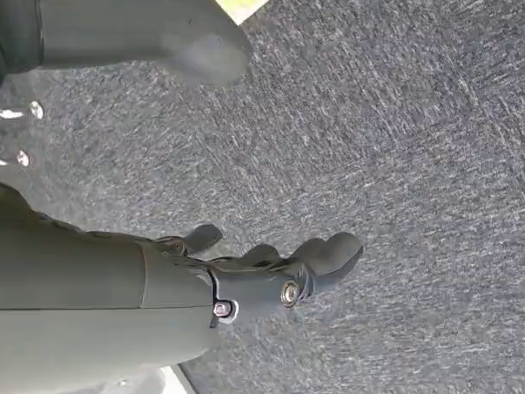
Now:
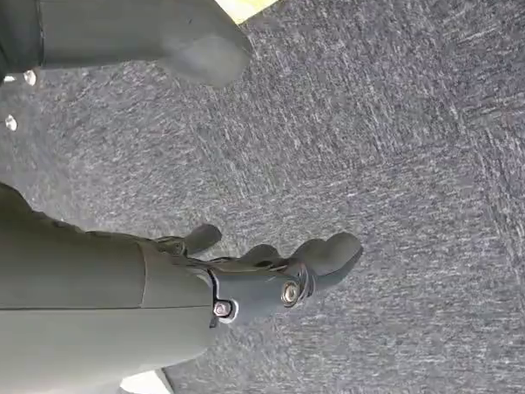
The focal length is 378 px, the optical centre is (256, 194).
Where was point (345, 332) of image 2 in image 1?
[379, 330]
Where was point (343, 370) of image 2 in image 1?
[382, 371]
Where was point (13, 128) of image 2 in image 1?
[25, 163]
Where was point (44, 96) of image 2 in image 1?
[53, 127]
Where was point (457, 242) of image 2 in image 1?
[485, 220]
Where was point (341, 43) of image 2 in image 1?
[339, 31]
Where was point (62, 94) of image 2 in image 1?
[69, 123]
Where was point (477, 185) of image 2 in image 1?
[498, 157]
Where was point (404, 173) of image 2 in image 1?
[420, 154]
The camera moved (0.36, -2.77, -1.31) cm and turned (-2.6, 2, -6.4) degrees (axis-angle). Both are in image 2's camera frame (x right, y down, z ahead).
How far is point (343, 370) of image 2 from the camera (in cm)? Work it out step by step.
Match in image 1: (382, 371)
Lens distortion: small
With the camera's turn undone = (382, 371) rotated by (2.6, -2, 6.4) degrees = (346, 361)
Shift in y = 361 - 370 = -9 px, too small to triangulate
Estimated depth ≈ 86.4 cm
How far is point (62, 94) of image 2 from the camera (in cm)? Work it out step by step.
Match in image 1: (69, 123)
Lens distortion: small
With the camera's turn undone = (69, 123) rotated by (2.6, -2, 6.4) degrees = (61, 82)
Shift in y = 82 - 94 = -12 px
Pixels from centre = 82 - 194 = -112 px
Depth = (focal length · move down - pixels from centre · move ahead) / shift = (378 · (-2.77) - (-112) · (-1.31)) / (-12) = (-1047.06 - 146.72) / (-12) = -1193.78 / (-12) = 99.5 cm
